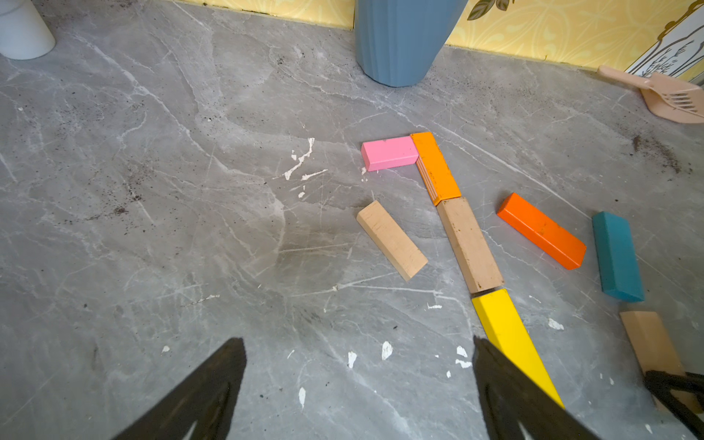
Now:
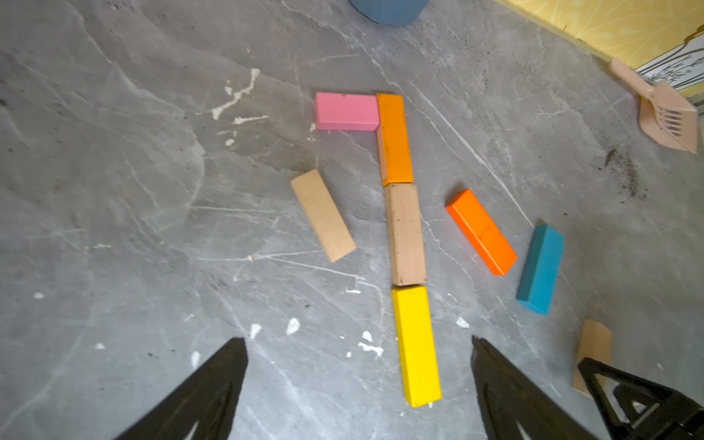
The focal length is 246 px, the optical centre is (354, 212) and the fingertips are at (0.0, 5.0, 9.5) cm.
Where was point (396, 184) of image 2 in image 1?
[447, 200]
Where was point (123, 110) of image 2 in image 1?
[220, 187]
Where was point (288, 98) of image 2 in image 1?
[339, 153]
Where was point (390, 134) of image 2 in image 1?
[430, 161]
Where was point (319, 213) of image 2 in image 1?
[387, 235]
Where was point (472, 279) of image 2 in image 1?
[548, 277]
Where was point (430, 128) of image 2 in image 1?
[461, 152]
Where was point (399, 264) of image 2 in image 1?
[472, 270]
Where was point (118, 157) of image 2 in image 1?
[219, 222]
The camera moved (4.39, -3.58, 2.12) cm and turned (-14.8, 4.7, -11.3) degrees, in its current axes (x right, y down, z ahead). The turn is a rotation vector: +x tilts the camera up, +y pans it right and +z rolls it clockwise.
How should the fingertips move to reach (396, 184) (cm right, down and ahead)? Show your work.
In image 1: (447, 200)
Lens distortion: small
With the camera's turn undone = (447, 200) rotated by (14.8, -4.7, 11.3) degrees = (434, 153)
Disparity in x = 434 - 396 = 38 px
Pixels from centre = 434 - 354 = 80 px
Depth = (focal length · move right - pixels from centre · move ahead) / disparity = (246 · 4.39 - 80 · 2.12) / 38 = (1079.94 - 169.6) / 38 = 910.34 / 38 = 24.0 cm
Right of the camera ≈ 4.1 cm
Down from the camera ≈ -2.5 cm
From the fingertips = (right, down, depth) - fingertips = (4.1, -2.5, 24.0) - (0.0, 5.0, 9.5) = (4.1, -7.5, 14.5) cm
Between the fingers? no
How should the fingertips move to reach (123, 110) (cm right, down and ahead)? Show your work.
In image 1: (220, 187)
Lens distortion: small
With the camera's turn undone = (220, 187) rotated by (14.8, -4.7, 11.3) degrees = (196, 84)
Disparity in x = 196 - 123 = 73 px
Pixels from centre = 196 - 354 = -158 px
Depth = (focal length · move right - pixels from centre · move ahead) / disparity = (246 · 4.39 - (-158) · 2.12) / 73 = (1079.94 - (-334.96)) / 73 = 1414.9 / 73 = 19.4 cm
Right of the camera ≈ -18.2 cm
Down from the camera ≈ -7.6 cm
From the fingertips = (right, down, depth) - fingertips = (-18.2, -7.6, 19.4) - (0.0, 5.0, 9.5) = (-18.2, -12.6, 9.9) cm
Between the fingers? no
